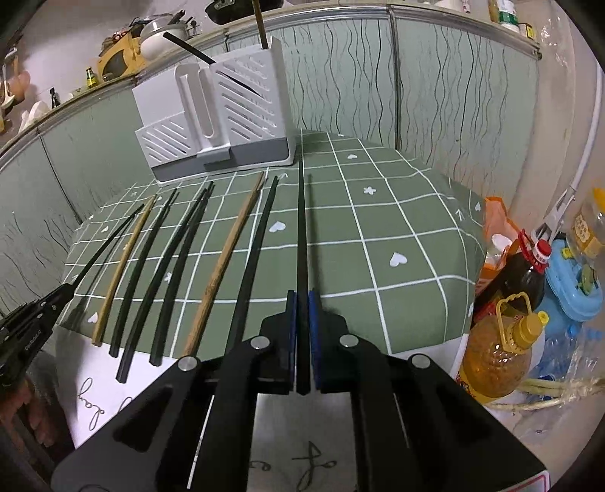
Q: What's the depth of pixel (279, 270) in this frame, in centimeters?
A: 17.8
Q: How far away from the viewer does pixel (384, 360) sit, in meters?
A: 0.068
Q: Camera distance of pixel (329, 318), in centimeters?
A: 9.8
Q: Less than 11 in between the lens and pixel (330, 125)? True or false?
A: false
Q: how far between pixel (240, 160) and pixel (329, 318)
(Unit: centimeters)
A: 27.5
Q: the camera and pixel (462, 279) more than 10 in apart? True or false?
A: false
